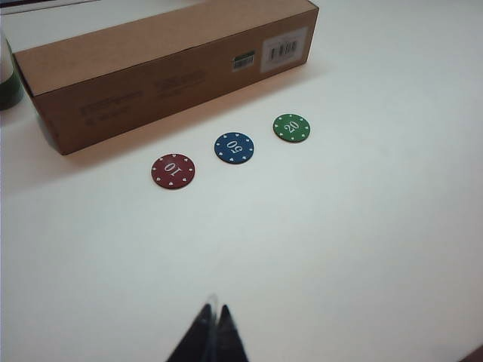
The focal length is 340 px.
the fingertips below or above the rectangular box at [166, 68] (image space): Below
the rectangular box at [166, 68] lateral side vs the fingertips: Left
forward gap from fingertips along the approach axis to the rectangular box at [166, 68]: 10.0 inches
